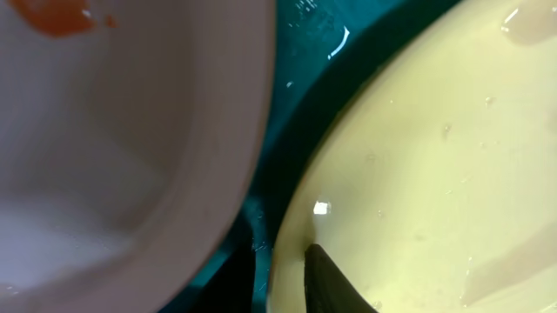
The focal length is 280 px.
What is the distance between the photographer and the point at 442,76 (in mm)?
82

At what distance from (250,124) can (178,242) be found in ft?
0.14

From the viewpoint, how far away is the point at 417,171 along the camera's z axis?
0.308ft

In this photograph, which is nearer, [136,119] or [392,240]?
[136,119]

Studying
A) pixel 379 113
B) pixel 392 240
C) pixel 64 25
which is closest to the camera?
pixel 64 25

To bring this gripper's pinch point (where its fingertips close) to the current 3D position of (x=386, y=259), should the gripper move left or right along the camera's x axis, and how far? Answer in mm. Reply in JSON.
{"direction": "right", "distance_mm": 42}

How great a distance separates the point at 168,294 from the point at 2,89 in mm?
73

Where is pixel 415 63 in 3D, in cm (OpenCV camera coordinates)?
(3.8, -2.6, 7.9)

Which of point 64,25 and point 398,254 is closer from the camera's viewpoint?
point 64,25

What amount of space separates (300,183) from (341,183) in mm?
13

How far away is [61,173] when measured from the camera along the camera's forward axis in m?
0.07

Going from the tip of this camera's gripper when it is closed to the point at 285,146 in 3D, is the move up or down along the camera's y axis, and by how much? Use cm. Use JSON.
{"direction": "up", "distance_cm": 3.7}

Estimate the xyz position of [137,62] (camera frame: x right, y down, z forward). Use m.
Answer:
(-0.035, -0.023, 0.068)

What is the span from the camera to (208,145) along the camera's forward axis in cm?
7.9

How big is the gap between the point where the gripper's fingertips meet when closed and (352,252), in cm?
2.8

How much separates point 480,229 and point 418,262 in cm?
2.8

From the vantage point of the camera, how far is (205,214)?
0.09 metres

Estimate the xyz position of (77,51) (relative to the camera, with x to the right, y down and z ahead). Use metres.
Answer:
(-0.047, -0.024, 0.065)

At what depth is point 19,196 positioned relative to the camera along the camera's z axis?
7.6cm

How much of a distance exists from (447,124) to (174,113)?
8.2 cm

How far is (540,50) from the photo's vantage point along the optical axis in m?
0.08

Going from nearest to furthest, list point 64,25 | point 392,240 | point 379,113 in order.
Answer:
1. point 64,25
2. point 379,113
3. point 392,240

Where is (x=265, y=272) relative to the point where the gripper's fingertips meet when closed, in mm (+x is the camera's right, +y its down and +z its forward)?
(-4, 6, 3)

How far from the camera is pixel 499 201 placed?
106mm

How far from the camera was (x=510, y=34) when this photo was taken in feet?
0.26

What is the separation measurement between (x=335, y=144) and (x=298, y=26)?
34mm

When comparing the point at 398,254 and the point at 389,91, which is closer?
the point at 389,91
